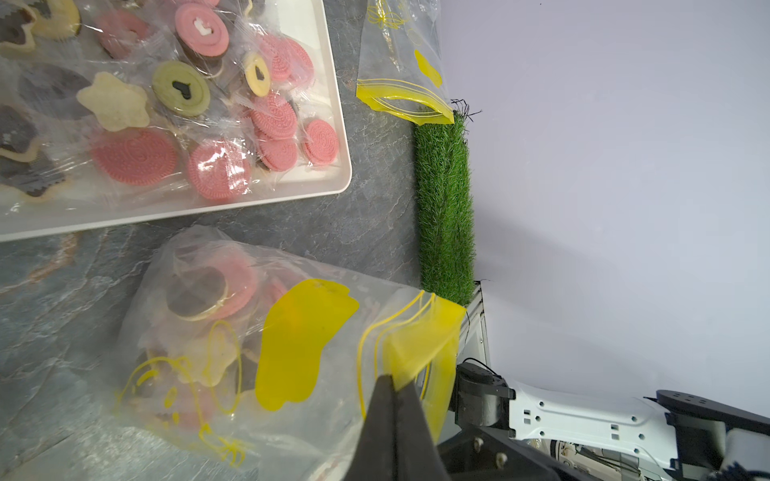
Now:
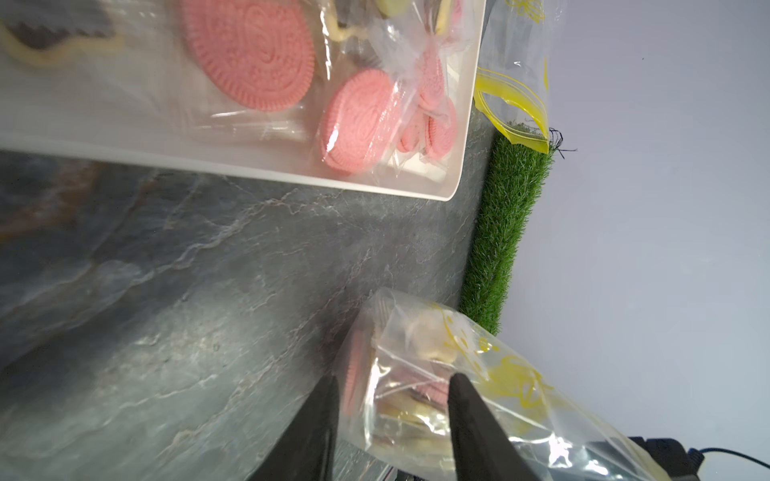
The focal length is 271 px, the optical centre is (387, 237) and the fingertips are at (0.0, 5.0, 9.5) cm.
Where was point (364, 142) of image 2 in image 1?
[224, 179]
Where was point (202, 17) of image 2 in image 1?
[101, 155]
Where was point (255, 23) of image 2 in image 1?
[131, 145]
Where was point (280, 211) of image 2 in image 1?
[192, 233]
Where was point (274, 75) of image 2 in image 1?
[150, 165]
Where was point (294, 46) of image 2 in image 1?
[158, 146]
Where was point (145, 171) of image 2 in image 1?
[101, 231]
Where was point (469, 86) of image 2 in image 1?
[337, 103]
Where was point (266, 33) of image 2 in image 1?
[138, 147]
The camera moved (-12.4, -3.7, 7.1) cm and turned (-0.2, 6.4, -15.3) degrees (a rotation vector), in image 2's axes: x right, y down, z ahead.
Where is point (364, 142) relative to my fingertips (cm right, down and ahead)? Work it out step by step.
Match in image 1: (224, 179)
Lens distortion: small
With the camera's turn undone = (224, 179) rotated by (0.2, -6.4, 15.3) degrees = (203, 125)
Shift in x = 203 - 364 = -161 px
Pixels from centre = 203 - 387 = -184 px
Depth = (focal length × move right - pixels from centre × move ahead) / shift = (271 × (-12.4) - (-184) × 7.1) / (-161) = (-3360.4 - (-1306.4)) / (-161) = -2054 / (-161) = 12.8 cm
Right of the camera ≈ -1.1 cm
Down from the camera ≈ -4.2 cm
Offset = (right, down, depth) - fingertips = (-1.1, -4.2, 12.8) - (0.0, 5.0, 9.5) = (-1.1, -9.2, 3.3) cm
Would the fingertips close on that exact spot? no
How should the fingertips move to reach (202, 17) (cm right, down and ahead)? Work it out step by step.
Match in image 1: (101, 155)
Lens distortion: small
With the camera's turn undone = (101, 155) rotated by (0.2, -6.4, 15.3) degrees = (66, 56)
Shift in x = 66 - 202 = -136 px
Pixels from centre = 66 - 387 = -321 px
Depth = (focal length × move right - pixels from centre × move ahead) / shift = (271 × (-12.4) - (-321) × 7.1) / (-136) = (-3360.4 - (-2279.1)) / (-136) = -1081.3 / (-136) = 8.0 cm
Right of the camera ≈ -5.5 cm
Down from the camera ≈ -6.1 cm
Offset = (right, down, depth) - fingertips = (-5.5, -6.1, 8.0) - (0.0, 5.0, 9.5) = (-5.5, -11.1, -1.5) cm
Would the fingertips close on that exact spot? no
